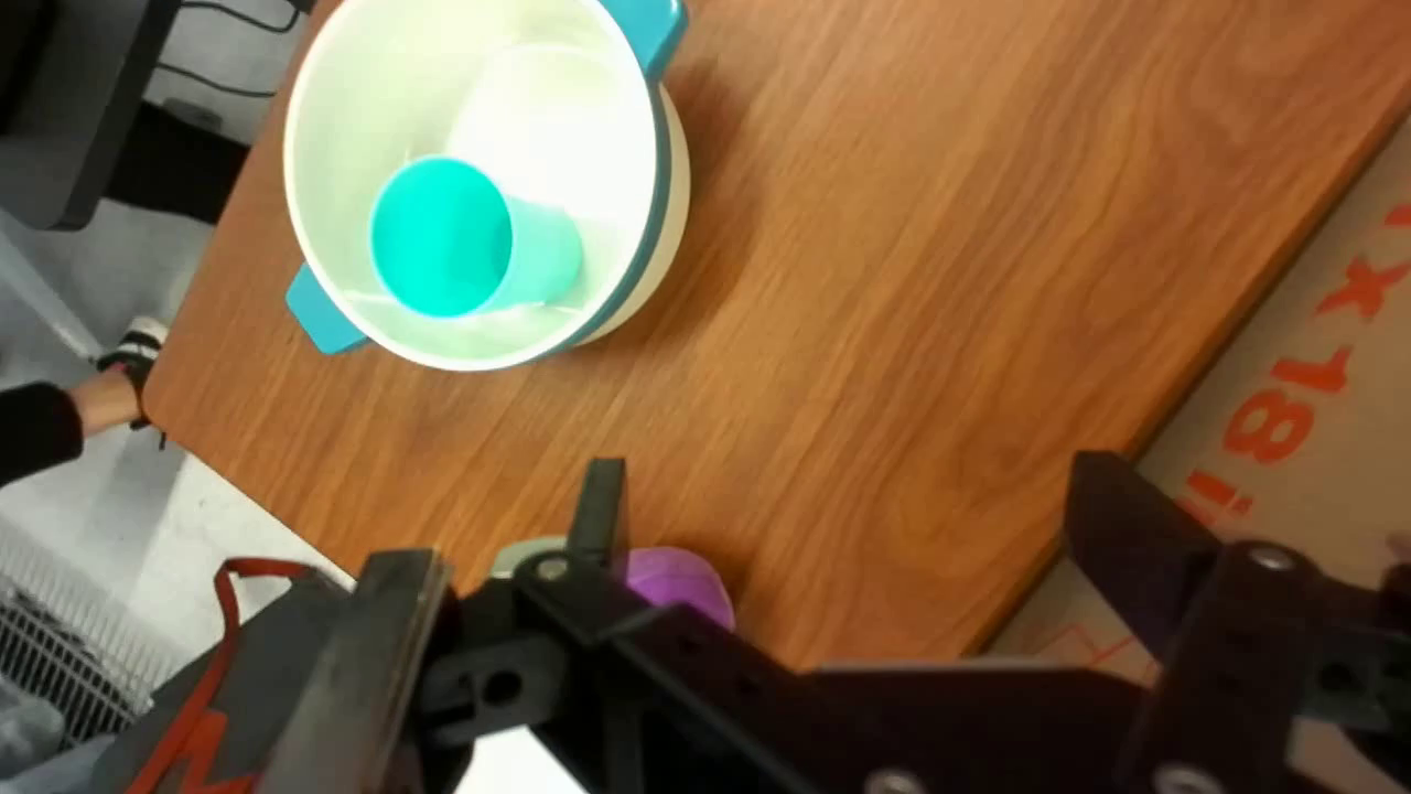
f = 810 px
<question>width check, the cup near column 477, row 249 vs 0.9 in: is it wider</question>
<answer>Yep</answer>
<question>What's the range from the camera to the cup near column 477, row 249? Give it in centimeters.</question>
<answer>26.4</answer>
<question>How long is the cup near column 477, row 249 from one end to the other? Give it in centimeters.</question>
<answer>6.3</answer>
